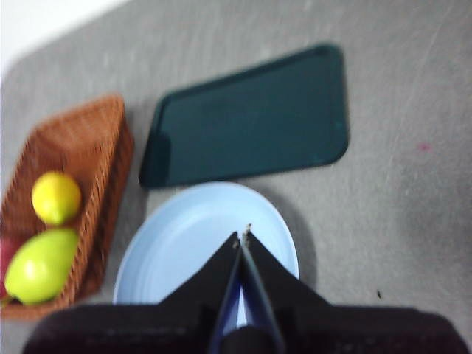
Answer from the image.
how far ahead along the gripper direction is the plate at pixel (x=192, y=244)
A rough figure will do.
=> 21 centimetres
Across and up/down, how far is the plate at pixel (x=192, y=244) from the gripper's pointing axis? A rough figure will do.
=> 5 centimetres left, 13 centimetres down
